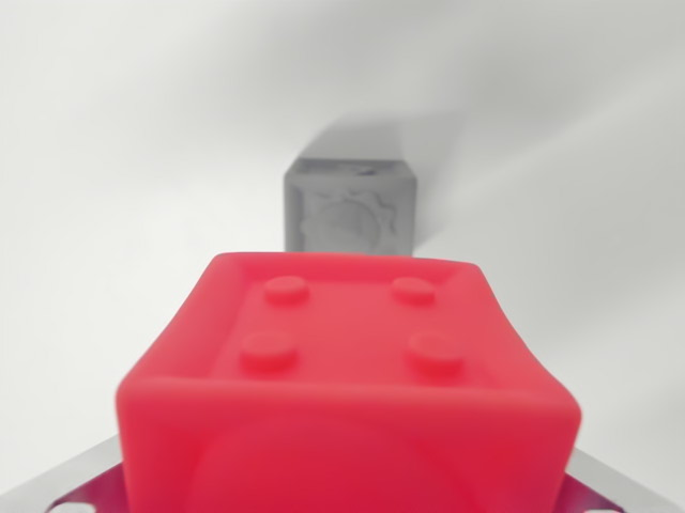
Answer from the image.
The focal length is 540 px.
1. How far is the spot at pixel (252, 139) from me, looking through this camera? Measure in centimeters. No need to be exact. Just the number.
27
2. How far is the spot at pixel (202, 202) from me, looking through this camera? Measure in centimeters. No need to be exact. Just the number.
28
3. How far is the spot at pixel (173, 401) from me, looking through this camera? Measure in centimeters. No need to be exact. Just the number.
7
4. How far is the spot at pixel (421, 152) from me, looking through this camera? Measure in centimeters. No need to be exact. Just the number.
27
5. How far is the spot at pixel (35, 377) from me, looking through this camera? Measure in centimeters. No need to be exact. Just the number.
31
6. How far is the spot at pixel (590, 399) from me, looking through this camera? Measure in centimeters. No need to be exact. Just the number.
31
